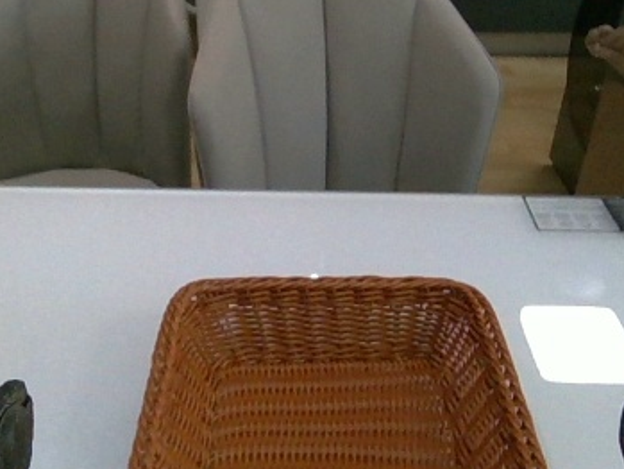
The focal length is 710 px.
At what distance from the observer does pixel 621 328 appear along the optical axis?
643mm

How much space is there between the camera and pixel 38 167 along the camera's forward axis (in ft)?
4.74

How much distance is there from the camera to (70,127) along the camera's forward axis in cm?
141.2

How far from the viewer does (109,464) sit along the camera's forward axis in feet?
1.60

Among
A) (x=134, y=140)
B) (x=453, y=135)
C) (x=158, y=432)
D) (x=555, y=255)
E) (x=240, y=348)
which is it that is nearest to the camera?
(x=158, y=432)

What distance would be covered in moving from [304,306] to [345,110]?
0.63m

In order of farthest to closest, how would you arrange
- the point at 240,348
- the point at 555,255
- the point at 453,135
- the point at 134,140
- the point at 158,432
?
1. the point at 134,140
2. the point at 453,135
3. the point at 555,255
4. the point at 240,348
5. the point at 158,432

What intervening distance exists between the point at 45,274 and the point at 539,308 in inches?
18.36

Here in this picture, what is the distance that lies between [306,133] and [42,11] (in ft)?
1.93

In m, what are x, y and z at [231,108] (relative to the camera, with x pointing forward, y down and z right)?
(1.056, -0.187, -0.120)

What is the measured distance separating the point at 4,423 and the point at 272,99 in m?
1.06

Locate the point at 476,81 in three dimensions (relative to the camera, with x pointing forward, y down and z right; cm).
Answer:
(102.2, -21.6, 23.1)

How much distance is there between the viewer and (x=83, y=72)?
136.5 centimetres

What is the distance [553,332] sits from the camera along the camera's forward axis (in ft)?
2.07

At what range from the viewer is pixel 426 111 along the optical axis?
108.9 centimetres

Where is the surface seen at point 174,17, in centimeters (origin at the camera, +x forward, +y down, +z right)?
(123.7, -38.1, -24.2)

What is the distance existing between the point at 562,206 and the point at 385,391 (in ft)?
1.29

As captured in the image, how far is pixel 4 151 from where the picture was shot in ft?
4.53

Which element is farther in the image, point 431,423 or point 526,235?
point 526,235

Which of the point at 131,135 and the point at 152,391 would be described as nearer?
the point at 152,391

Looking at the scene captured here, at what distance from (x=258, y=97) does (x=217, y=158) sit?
133mm

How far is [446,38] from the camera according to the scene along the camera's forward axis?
3.411 feet
